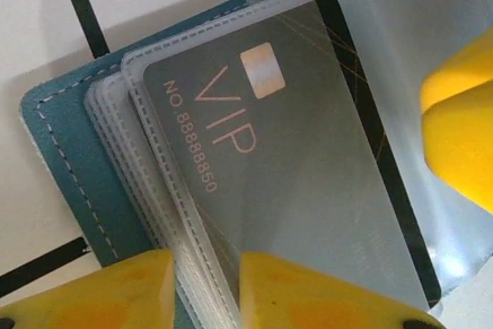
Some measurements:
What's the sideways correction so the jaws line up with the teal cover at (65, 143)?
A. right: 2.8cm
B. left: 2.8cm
B

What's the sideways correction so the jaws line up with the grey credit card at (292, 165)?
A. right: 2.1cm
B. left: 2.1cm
A

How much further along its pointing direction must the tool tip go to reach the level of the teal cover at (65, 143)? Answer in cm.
0.8cm.

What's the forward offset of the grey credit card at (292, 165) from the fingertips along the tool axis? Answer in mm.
20mm.

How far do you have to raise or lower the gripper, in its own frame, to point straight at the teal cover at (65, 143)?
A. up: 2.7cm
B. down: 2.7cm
A

